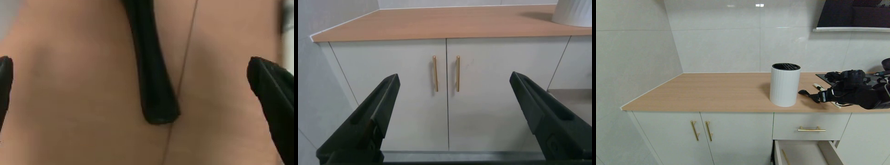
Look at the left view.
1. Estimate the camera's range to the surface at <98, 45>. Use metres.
0.221 metres
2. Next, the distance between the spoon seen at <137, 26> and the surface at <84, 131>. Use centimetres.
7.9 centimetres
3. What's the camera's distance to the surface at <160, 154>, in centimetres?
19.4 centimetres
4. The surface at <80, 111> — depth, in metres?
0.199 metres
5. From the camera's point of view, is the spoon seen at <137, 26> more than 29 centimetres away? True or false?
false
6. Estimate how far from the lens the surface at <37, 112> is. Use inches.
7.7 inches
